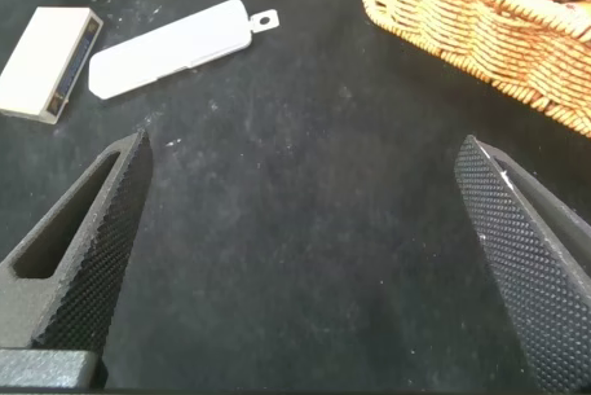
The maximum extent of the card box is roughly 10 cm.
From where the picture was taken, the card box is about 33 cm away.
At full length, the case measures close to 15 cm.
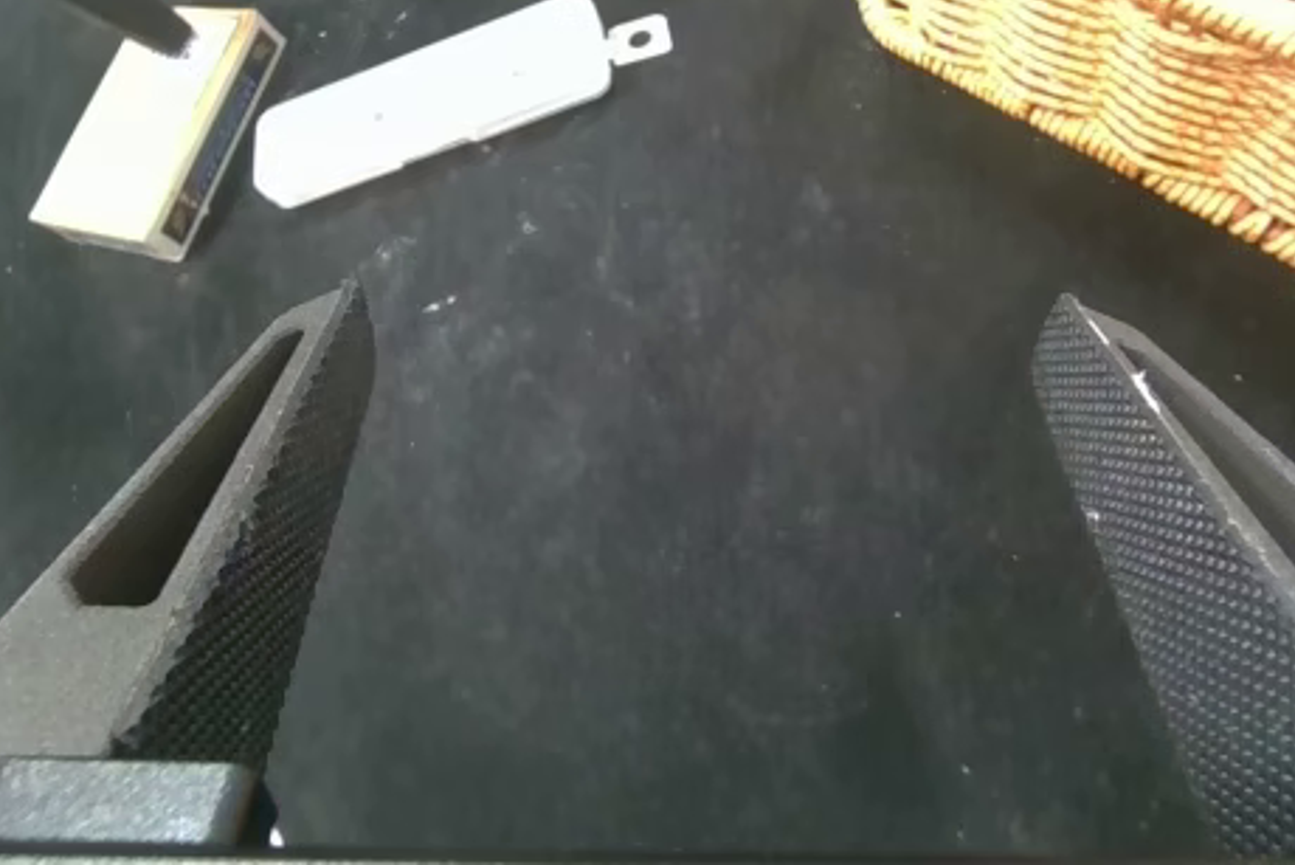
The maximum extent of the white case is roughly 13 cm.
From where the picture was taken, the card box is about 33 cm away.
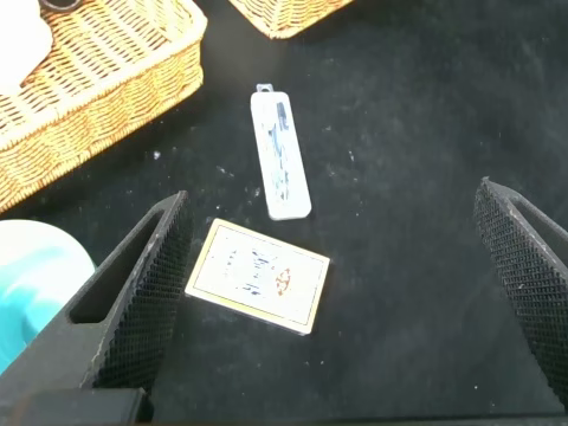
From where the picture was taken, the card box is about 29 cm away.
